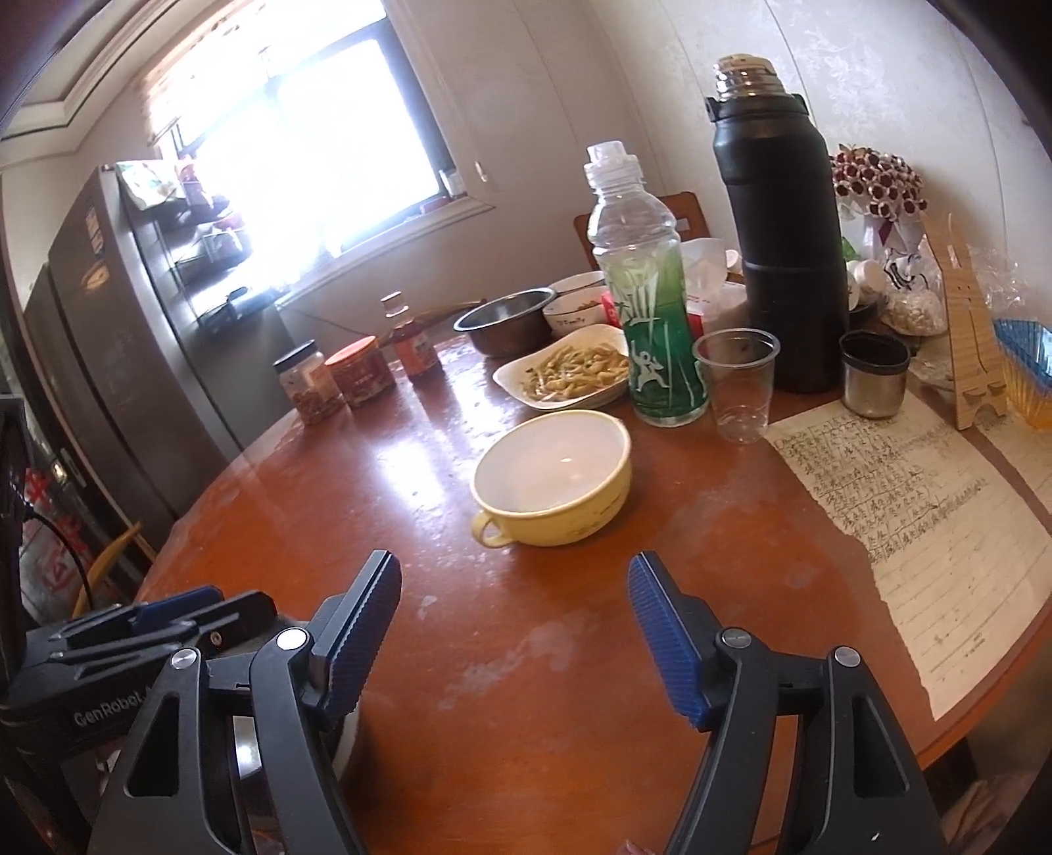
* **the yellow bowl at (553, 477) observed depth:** 307 mm.
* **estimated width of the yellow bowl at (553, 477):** 112 mm.
